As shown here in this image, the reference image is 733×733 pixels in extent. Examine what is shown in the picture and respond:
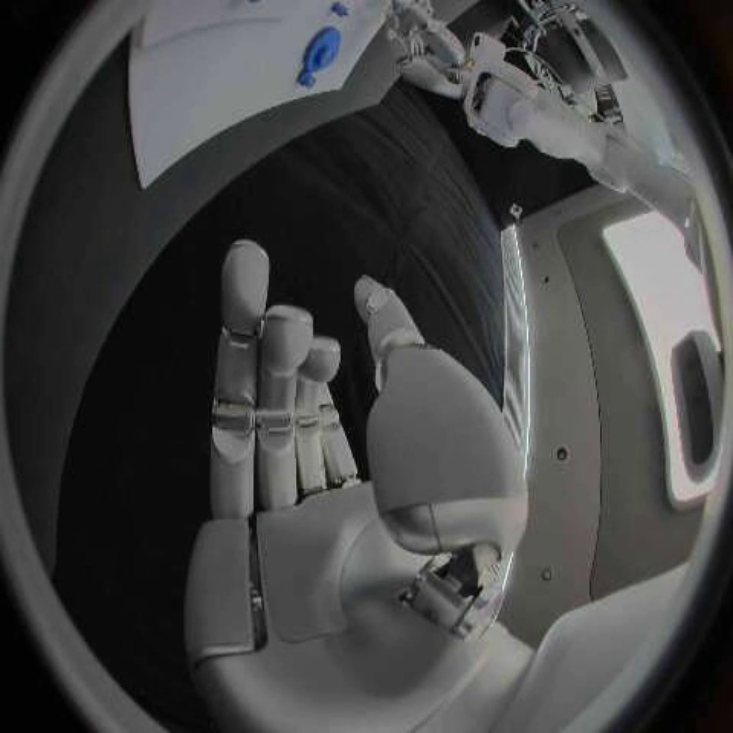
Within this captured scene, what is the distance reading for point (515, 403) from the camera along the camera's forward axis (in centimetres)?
114.6

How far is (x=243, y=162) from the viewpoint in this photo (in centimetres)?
23.1

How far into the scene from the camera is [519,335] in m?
1.38

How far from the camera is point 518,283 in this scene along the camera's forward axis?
1.64 meters

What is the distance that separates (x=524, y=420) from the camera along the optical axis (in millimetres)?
1126

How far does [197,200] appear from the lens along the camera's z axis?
0.19 metres
